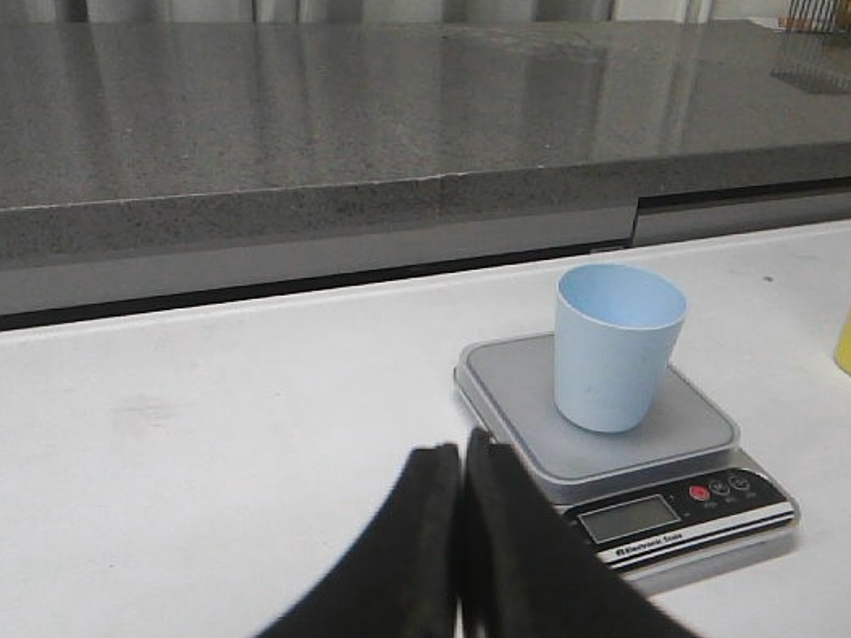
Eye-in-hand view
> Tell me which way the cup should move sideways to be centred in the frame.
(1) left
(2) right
1
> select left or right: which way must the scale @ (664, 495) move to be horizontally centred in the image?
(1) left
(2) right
1
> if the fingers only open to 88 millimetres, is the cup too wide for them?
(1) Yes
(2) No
2
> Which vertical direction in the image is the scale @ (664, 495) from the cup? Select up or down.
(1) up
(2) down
2
